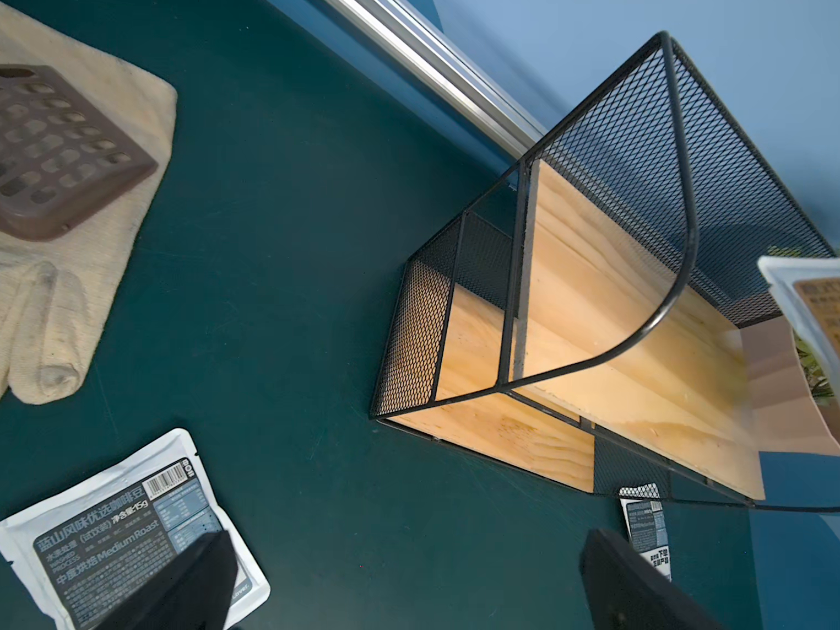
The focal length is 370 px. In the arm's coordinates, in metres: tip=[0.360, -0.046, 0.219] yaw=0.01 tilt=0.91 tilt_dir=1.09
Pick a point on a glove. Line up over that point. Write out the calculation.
Glove: pixel (1, 312)
Going straight down, the gripper lands at: (260, 475)
Error right in the picture ≈ -0.151 m
Error up in the picture ≈ 0.089 m
Picture right, in the arm's axes = (cos(yaw), sin(yaw)) = (cos(0.01), sin(0.01)) = (1.000, 0.010)
Picture up, in the arm's axes = (-sin(yaw), cos(yaw)) = (-0.010, 1.000)
Move = error right × picture right + error up × picture up = -0.151 × (1.000, 0.010) + 0.089 × (-0.010, 1.000) = (-0.152, 0.087) m
Goal = tip + move = (0.360, -0.046) + (-0.152, 0.087) = (0.208, 0.041) m
Length of the move = √((-0.152)² + 0.087²) = 0.175 m
Lined up before moving (within 0.02 m)? 0.175 ≥ 0.02, so no
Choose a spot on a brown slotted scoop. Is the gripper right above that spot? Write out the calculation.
Brown slotted scoop: pixel (23, 146)
Going straight down, the gripper lands at: (260, 475)
Error right in the picture ≈ -0.157 m
Error up in the picture ≈ 0.180 m
Picture right, in the arm's axes = (cos(yaw), sin(yaw)) = (cos(0.01), sin(0.01)) = (1.000, 0.010)
Picture up, in the arm's axes = (-sin(yaw), cos(yaw)) = (-0.010, 1.000)
Move = error right × picture right + error up × picture up = -0.157 × (1.000, 0.010) + 0.180 × (-0.010, 1.000) = (-0.159, 0.178) m
Goal = tip + move = (0.360, -0.046) + (-0.159, 0.178) = (0.201, 0.132) m
Length of the move = √((-0.159)² + 0.178²) = 0.239 m
Lined up (within 0.02 m)? 0.239 ≥ 0.02, so no
